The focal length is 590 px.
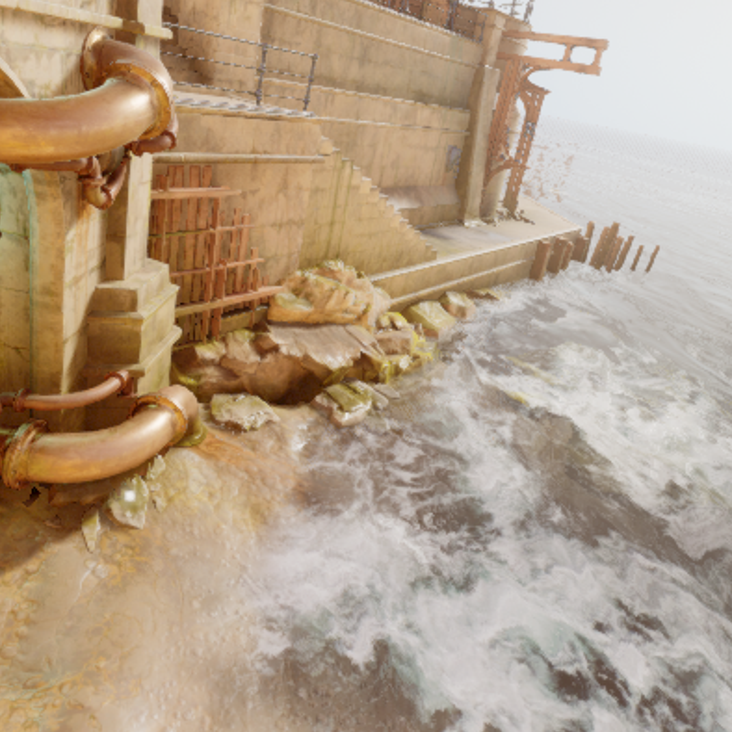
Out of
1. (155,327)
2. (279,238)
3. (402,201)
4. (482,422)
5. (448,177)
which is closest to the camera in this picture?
(155,327)

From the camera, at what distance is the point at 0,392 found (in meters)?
6.91

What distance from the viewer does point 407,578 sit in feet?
28.1

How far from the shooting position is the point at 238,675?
6.46 metres

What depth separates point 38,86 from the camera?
4930 mm

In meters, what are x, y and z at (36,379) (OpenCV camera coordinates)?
(-3.64, 0.11, 6.69)

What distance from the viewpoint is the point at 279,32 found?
11.9 metres

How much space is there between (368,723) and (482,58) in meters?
18.5

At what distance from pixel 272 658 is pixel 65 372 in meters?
3.84

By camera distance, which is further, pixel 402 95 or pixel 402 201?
pixel 402 201

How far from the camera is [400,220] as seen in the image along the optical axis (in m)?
13.5

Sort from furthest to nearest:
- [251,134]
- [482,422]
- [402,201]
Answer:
1. [402,201]
2. [482,422]
3. [251,134]

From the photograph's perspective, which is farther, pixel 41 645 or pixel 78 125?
pixel 41 645

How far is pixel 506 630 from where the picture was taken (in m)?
8.24

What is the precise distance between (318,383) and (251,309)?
5.84 feet

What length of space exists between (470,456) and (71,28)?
889 cm

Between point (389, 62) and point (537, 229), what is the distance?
9.72m

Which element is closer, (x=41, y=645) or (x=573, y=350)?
(x=41, y=645)

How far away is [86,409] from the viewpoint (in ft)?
25.1

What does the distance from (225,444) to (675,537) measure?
25.2 feet

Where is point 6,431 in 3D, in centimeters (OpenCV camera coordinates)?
(-384, 65, 655)

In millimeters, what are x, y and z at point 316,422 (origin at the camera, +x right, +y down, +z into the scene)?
(-839, 884, 10365)

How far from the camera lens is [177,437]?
7.69 metres
